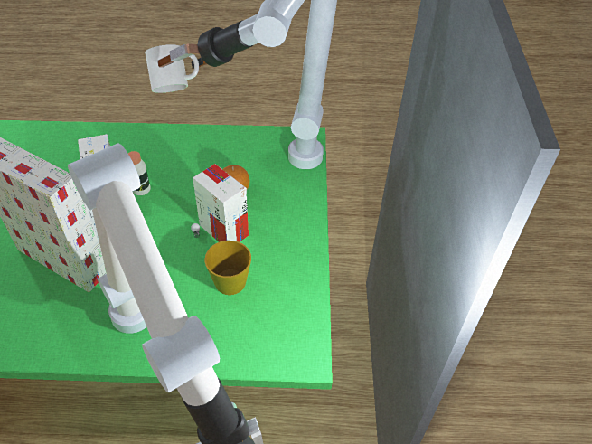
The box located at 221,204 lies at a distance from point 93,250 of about 0.26 meters.
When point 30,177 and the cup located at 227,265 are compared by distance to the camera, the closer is point 30,177.
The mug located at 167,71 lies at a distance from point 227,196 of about 0.34 meters.
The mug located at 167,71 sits 1.33 meters from the camera.
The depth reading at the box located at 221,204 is 1.20 meters.
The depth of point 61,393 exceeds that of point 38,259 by 0.56 meters.
